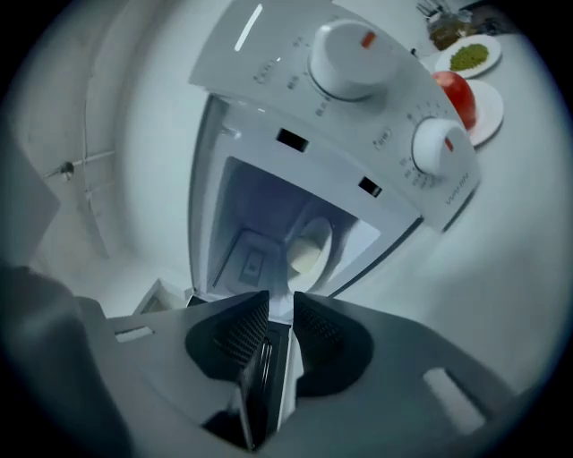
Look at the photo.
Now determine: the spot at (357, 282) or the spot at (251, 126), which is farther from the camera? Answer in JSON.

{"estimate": "spot at (357, 282)"}

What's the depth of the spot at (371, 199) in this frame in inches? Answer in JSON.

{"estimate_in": 4.4}

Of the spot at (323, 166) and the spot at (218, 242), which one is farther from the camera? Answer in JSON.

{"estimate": "spot at (218, 242)"}

